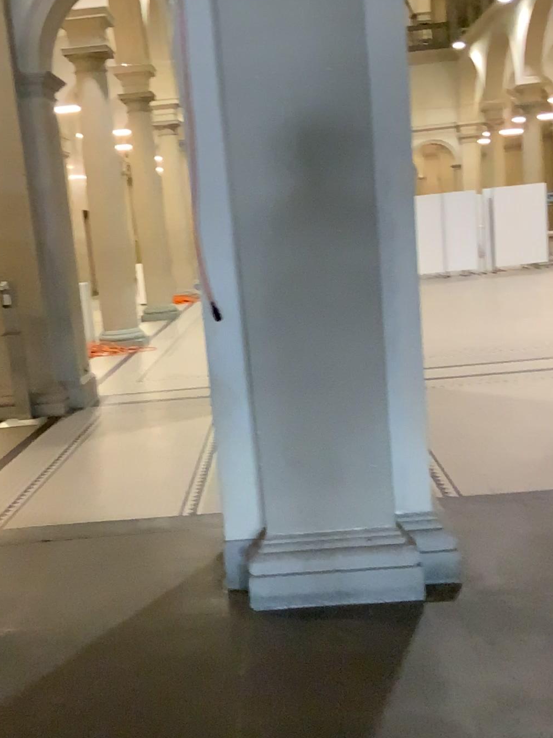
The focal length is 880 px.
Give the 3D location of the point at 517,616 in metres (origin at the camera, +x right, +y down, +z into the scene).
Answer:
(0.92, 0.94, 3.39)

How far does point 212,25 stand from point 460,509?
263 centimetres

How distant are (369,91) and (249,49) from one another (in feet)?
1.61

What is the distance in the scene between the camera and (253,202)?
347cm

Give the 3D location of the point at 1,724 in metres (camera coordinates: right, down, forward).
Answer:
(-0.91, 1.18, 2.88)

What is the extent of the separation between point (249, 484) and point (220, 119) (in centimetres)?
150

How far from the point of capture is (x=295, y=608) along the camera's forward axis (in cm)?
358

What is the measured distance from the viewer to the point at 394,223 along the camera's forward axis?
3.58 metres

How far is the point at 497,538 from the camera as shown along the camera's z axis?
4169mm

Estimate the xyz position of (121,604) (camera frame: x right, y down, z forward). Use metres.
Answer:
(-0.67, 1.02, 3.78)

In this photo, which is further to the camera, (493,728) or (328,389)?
(328,389)

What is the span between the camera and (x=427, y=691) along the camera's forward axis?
9.54 ft

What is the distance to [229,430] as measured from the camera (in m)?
3.75

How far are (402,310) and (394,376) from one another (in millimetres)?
278

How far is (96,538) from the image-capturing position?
462cm

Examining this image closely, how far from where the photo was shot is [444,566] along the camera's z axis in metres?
3.72

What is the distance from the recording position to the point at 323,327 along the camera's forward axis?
3.55 meters

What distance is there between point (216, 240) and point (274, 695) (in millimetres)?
1759

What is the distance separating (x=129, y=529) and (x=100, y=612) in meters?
1.01
